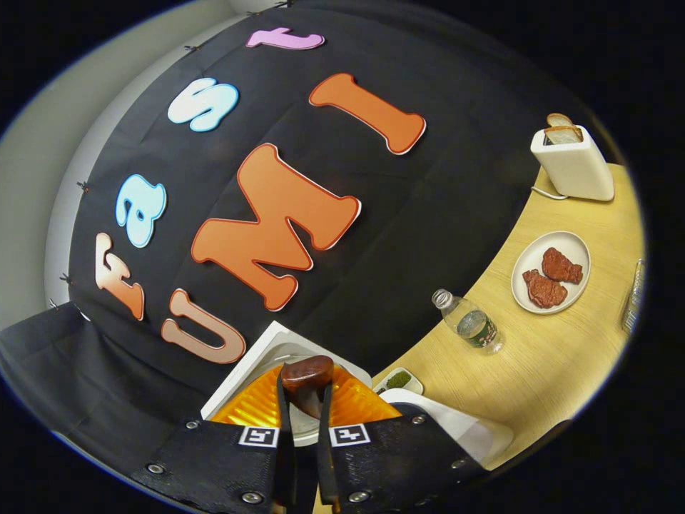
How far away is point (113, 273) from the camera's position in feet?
1.618

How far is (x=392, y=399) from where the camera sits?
303 millimetres

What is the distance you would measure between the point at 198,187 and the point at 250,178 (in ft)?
0.472

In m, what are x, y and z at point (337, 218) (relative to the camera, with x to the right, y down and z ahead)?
(-0.009, -0.095, 0.499)

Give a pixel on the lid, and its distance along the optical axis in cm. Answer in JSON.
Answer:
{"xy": [307, 374], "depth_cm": 10.0}

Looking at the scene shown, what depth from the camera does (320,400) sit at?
0.329 ft

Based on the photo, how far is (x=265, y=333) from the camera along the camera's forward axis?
0.269 metres

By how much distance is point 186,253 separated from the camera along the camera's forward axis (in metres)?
0.494

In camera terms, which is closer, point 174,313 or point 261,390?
point 261,390

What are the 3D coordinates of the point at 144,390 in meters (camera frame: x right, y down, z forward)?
(-0.698, 0.575, 0.457)

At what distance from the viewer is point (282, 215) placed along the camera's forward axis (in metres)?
0.484

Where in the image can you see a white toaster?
(573, 165)

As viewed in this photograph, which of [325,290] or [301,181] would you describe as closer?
[301,181]

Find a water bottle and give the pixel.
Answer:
(470, 323)

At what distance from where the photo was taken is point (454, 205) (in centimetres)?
51.3

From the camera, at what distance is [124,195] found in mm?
436

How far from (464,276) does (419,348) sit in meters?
0.246

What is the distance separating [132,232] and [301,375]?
0.724 m

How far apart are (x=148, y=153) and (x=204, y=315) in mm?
583

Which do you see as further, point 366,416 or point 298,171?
point 298,171
